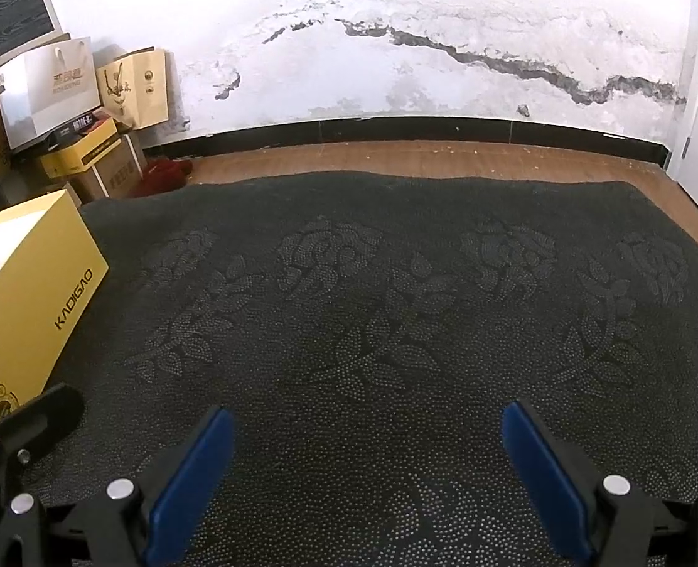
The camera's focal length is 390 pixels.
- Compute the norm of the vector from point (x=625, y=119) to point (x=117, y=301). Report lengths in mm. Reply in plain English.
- The distance from point (x=625, y=119) to point (x=117, y=301) is 1849 millimetres.
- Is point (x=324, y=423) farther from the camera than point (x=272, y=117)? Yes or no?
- No
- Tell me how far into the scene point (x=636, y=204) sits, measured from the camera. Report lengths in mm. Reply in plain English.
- Point (x=636, y=204) sits 365 millimetres from the camera.
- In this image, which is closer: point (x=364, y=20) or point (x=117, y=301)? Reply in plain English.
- Weighing point (x=364, y=20) against point (x=117, y=301) for camera distance, the nearer is point (x=117, y=301).
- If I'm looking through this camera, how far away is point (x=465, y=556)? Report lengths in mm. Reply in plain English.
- Point (x=465, y=556) has a depth from the camera of 157 millimetres.
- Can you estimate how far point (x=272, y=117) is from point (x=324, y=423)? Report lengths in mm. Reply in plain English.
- The actual distance between point (x=324, y=423) and point (x=272, y=117) is close to 1551 millimetres.
